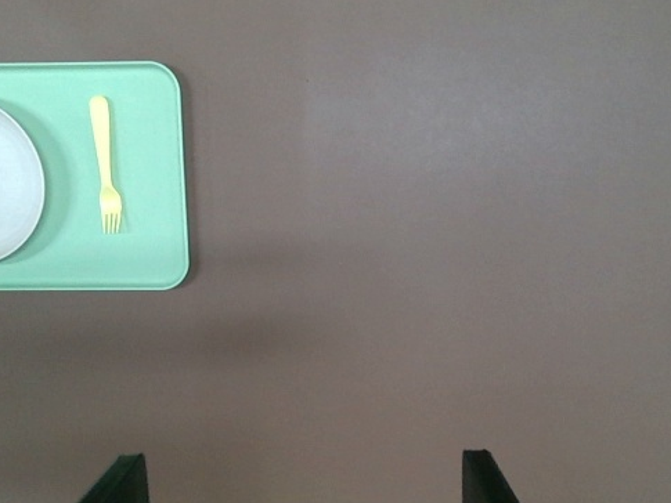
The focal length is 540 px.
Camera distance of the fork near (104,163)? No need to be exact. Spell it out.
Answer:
Twenty-five inches.
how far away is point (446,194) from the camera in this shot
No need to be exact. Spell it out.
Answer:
Twenty-five inches.
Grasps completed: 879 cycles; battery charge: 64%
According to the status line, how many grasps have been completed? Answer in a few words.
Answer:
879 cycles
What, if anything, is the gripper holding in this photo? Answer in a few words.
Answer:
Nothing
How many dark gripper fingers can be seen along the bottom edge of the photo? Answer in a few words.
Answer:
Two
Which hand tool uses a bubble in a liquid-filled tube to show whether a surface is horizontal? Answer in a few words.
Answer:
A spirit level
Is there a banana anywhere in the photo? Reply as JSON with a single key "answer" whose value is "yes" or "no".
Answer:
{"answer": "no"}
